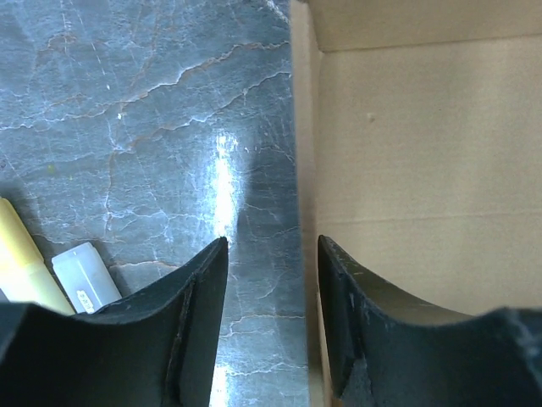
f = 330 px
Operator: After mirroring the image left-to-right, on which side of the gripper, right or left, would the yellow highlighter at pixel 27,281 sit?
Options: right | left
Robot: right
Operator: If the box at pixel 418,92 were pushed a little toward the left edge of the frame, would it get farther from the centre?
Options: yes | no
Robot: no
